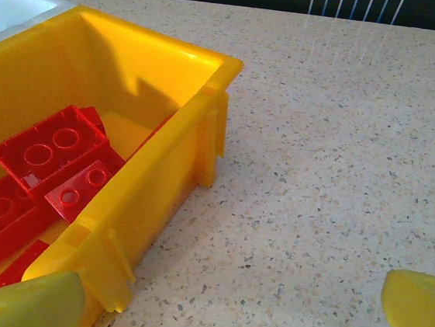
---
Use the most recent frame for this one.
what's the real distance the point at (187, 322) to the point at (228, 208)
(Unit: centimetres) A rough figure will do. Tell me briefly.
Around 7 centimeters, point to point.
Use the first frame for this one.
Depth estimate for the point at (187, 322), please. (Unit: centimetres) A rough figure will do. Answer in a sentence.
It's roughly 15 centimeters from the lens.
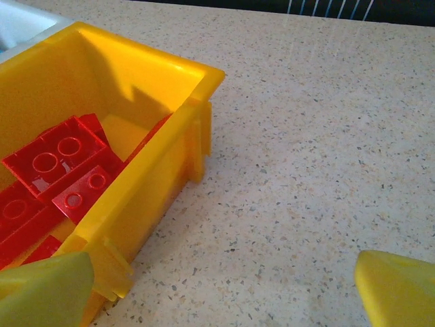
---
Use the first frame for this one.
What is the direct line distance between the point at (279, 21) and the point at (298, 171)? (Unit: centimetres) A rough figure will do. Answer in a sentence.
I'd say 24 centimeters.
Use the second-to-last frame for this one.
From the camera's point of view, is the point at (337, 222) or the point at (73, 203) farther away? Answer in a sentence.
That's the point at (337, 222).
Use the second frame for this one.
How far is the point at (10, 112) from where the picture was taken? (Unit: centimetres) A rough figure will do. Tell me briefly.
16 centimeters.
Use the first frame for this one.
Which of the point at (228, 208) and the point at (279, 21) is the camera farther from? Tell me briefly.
The point at (279, 21), I'd say.
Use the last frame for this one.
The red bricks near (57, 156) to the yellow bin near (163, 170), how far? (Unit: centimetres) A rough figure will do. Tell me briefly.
Estimated: 6 centimeters.
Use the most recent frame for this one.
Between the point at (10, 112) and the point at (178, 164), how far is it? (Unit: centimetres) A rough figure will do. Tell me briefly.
Approximately 11 centimeters.
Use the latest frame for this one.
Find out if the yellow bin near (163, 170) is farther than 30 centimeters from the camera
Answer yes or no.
No.
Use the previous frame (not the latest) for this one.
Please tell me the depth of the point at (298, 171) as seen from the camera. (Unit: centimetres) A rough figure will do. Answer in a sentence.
It's 22 centimeters away.
